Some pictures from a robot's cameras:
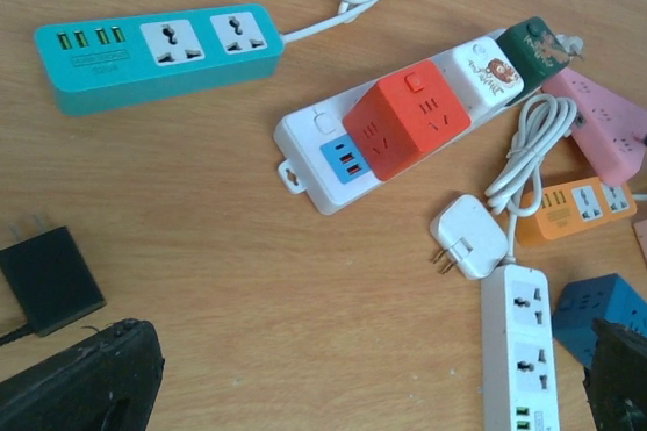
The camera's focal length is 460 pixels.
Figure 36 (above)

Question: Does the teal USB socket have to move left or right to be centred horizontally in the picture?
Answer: right

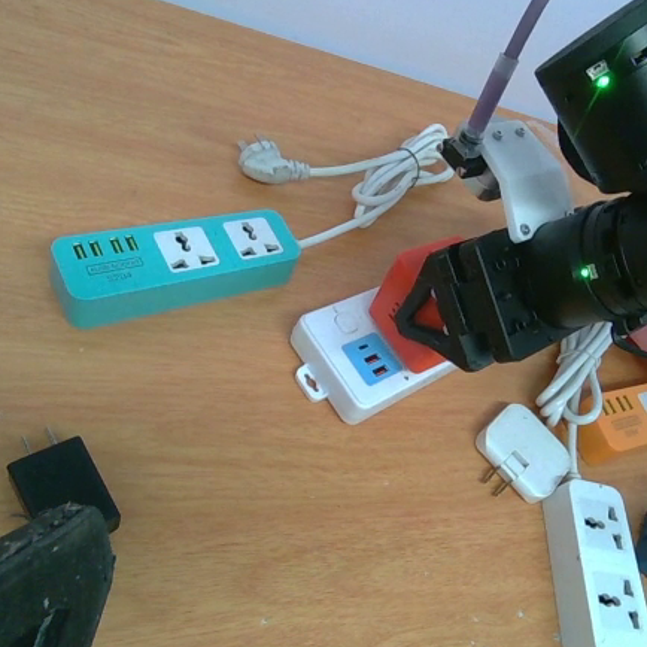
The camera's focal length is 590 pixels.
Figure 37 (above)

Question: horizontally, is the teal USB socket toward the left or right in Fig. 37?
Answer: left

